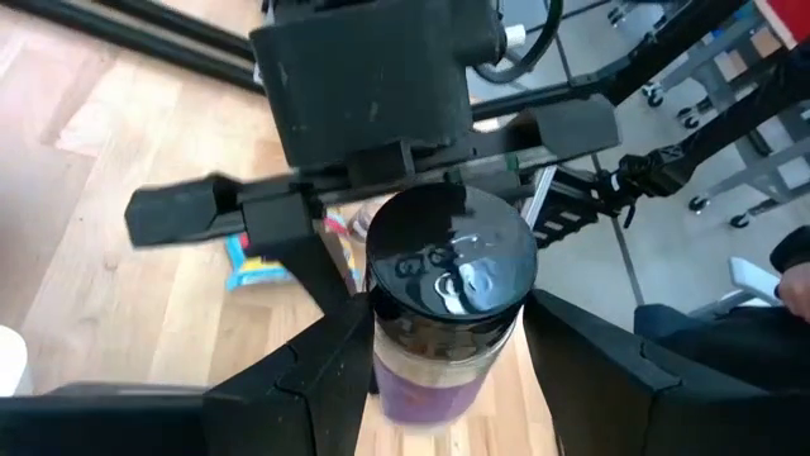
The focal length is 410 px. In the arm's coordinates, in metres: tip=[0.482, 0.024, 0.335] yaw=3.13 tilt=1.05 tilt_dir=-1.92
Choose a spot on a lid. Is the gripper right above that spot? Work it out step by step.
Lid: at (446, 255)
Going straight down, the gripper lands at: (233, 449)
Offset right in the image ~ -0.008 m, ignoring height (the point only appears right of the landing spot because of the viewpoint)
Offset up in the image ~ 0.006 m
Image right, in the arm's axes = (cos(yaw), sin(yaw)) = (cos(3.13), sin(3.13)) = (-1.000, 0.012)
Image up, in the arm's axes = (-sin(yaw), cos(yaw)) = (-0.012, -1.000)
Move = offset right * image right + offset up * image up = -0.008 * (-1.000, 0.012) + 0.006 * (-0.012, -1.000) = (0.008, -0.006) m
Goal = tip + move = (0.482, 0.024) + (0.008, -0.006) = (0.490, 0.018) m
Length of the move = sqrt(0.008**2 + (-0.006)**2) = 0.010 m
Lined up (within 0.02 m)? 0.010 < 0.02, so yes
